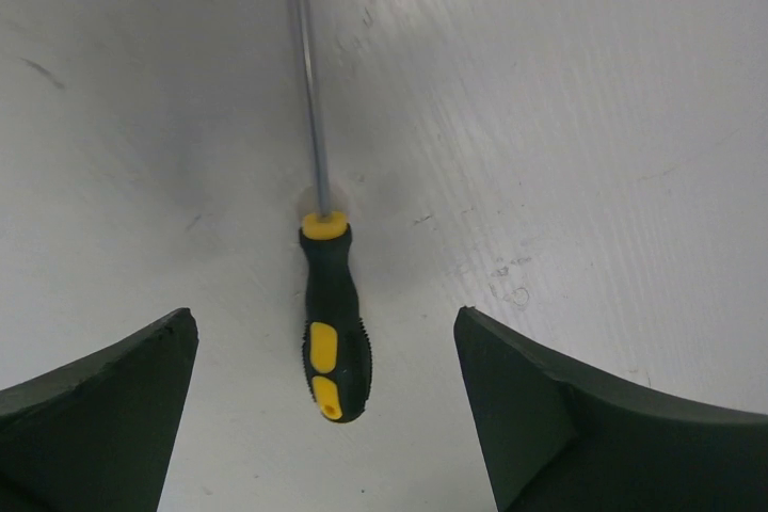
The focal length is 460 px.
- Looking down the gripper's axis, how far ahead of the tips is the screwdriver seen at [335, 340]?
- Roughly 1.7cm.
